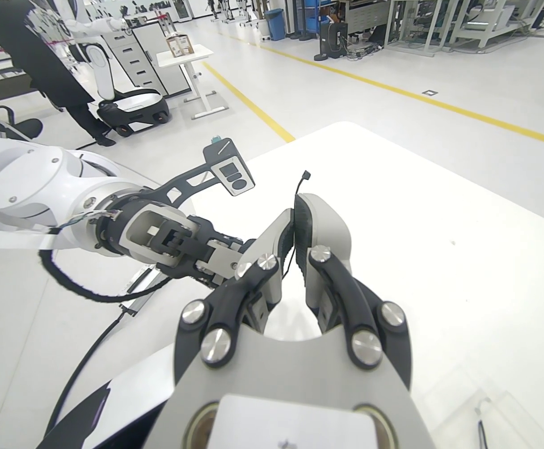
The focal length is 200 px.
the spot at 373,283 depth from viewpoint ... 34 cm
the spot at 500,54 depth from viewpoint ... 204 cm
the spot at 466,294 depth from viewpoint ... 30 cm
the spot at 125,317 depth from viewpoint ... 119 cm
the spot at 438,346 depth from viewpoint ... 27 cm
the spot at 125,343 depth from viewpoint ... 111 cm
